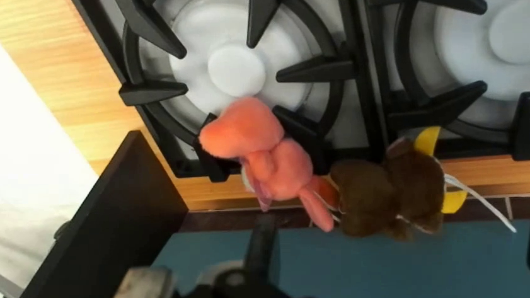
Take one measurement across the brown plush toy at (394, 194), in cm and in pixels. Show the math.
True size ≈ 5.8 cm
Edges: (341, 214), (443, 176)
Size in the image = √((443 − 341)² + (214 − 176)²) = 109 px
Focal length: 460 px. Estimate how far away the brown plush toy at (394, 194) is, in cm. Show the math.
Distance = focal length × true size / size in the image = 460 × 5.8 / 109 = 24.5 cm
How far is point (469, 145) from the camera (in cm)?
25.1
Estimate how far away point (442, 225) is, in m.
0.267
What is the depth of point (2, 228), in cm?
147.5
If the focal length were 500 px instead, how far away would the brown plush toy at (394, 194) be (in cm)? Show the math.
Distance = focal length × true size / size in the image = 500 × 5.8 / 109 = 26.6 cm
